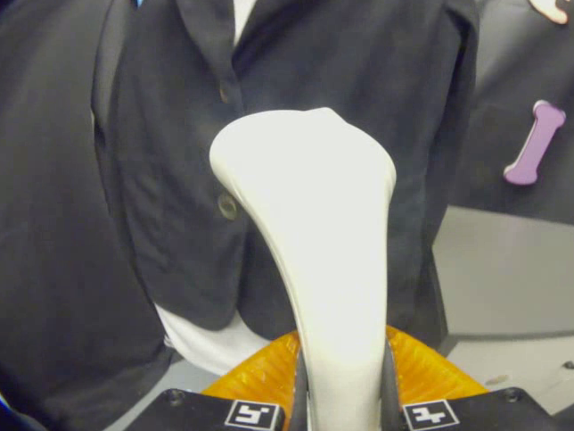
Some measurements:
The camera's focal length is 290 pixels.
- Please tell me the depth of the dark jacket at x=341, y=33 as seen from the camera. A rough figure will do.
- The depth is 0.21 meters.
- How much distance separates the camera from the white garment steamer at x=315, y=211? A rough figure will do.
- The camera is 0.13 meters from the white garment steamer at x=315, y=211.
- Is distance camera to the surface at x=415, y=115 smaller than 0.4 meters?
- Yes.
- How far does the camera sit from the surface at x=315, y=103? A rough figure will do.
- I'd say 0.25 meters.
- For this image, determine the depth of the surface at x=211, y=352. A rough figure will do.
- The surface at x=211, y=352 sits about 0.40 meters away.
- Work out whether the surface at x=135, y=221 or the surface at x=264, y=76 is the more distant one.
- Farther: the surface at x=135, y=221
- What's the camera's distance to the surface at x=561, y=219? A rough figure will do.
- Its depth is about 0.64 meters.
